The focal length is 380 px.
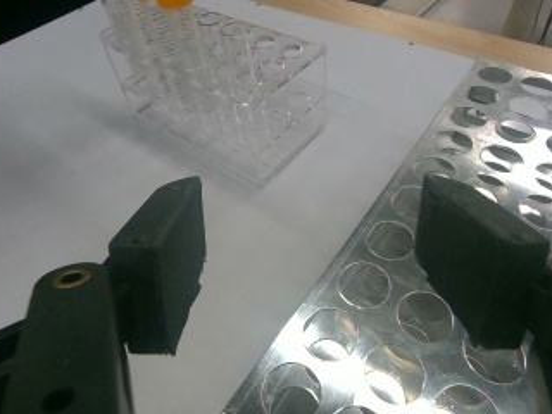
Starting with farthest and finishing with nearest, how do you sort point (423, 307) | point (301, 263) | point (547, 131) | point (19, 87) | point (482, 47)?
point (482, 47), point (19, 87), point (301, 263), point (547, 131), point (423, 307)

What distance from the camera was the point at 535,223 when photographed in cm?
15.0

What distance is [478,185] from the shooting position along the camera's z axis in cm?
16.5

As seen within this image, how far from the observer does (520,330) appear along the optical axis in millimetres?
74

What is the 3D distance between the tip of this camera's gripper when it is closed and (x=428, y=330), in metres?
0.057

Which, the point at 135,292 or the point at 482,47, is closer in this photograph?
the point at 135,292

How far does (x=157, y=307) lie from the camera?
0.073 m

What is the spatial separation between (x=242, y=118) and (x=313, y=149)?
7.5cm

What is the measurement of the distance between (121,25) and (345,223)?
0.214m

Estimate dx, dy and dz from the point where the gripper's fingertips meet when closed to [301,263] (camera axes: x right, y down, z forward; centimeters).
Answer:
(0.4, 2.8, 12.1)

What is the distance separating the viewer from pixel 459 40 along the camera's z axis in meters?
0.422

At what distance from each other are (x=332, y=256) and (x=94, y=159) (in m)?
0.208

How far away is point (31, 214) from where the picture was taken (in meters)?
0.272

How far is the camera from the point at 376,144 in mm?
295

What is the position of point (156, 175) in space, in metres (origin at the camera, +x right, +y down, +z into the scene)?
(-0.092, -0.025, 0.290)

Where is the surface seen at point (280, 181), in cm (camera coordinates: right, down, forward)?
(0.3, -1.8, 27.6)

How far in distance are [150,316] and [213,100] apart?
0.672ft

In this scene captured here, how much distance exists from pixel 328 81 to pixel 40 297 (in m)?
0.331

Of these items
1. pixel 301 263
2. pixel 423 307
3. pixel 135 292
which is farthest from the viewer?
pixel 301 263

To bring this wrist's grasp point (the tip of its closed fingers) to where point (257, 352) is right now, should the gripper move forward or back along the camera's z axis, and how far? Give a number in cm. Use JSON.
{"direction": "forward", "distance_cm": 8.8}

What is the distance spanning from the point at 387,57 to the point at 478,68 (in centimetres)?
16.0

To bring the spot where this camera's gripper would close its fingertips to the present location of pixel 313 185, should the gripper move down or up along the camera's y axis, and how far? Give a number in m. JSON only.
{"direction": "up", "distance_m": 0.022}

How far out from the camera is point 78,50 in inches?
16.63

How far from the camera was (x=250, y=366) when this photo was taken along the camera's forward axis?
0.642 feet

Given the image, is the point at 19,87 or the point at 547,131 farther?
the point at 19,87

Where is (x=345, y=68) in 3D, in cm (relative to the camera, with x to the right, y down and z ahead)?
(6.8, -13.6, 36.4)

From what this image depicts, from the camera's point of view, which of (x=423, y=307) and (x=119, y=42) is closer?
(x=423, y=307)
